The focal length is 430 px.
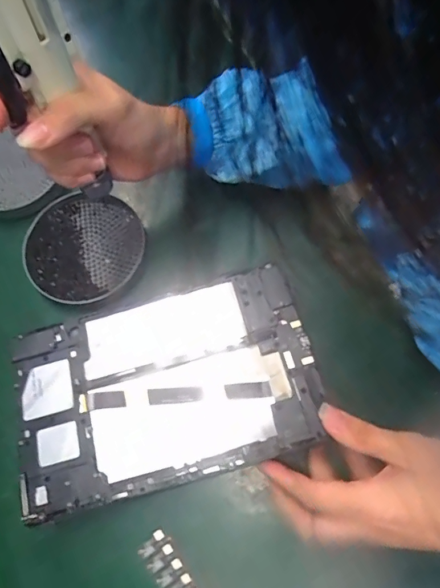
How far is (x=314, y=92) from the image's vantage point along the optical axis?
37.1 centimetres

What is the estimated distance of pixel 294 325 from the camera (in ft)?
1.156

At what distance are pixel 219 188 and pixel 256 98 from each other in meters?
0.081

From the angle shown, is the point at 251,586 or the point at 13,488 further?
the point at 13,488

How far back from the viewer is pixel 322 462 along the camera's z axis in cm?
33.4

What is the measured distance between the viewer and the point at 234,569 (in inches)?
12.92

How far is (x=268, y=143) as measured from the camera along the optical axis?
37.6cm

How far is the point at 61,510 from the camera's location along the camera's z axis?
0.321 m

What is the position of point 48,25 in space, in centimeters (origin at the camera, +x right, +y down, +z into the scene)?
(-9.4, -14.7, 23.9)

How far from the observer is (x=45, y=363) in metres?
0.366

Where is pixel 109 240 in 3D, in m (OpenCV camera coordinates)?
(-0.107, -0.052, 0.419)

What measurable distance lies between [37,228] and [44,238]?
0.037ft

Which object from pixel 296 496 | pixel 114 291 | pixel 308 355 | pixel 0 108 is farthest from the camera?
pixel 114 291

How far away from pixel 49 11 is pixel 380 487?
343 millimetres

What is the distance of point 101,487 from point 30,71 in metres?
0.282

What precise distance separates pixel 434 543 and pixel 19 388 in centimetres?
32.0

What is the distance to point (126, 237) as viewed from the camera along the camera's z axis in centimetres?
41.8

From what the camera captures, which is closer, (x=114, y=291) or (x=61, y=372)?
(x=61, y=372)

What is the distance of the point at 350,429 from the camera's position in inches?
11.78

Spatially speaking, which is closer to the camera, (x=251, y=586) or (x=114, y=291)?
(x=251, y=586)

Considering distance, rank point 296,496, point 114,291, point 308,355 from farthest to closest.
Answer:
point 114,291 → point 308,355 → point 296,496

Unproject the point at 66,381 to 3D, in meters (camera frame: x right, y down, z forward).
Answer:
(-0.126, 0.071, 0.357)

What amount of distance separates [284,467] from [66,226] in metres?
0.294
